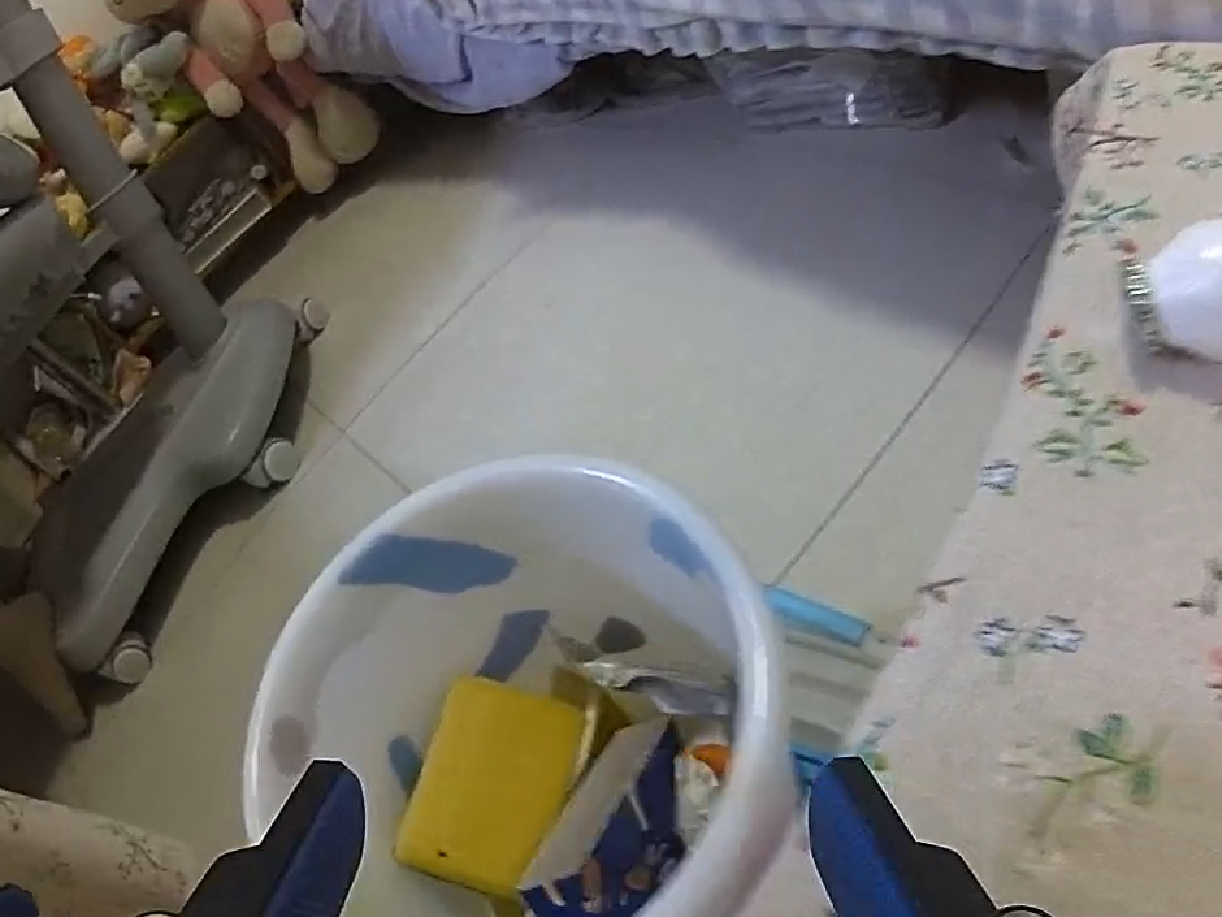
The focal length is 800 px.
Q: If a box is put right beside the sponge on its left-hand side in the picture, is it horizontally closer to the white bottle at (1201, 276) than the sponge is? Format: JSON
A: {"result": "no"}
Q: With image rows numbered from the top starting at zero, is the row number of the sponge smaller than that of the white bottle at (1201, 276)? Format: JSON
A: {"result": "no"}
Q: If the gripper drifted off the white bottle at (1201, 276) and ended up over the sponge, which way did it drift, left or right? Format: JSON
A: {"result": "left"}
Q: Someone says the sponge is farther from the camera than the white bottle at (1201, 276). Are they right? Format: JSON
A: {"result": "yes"}
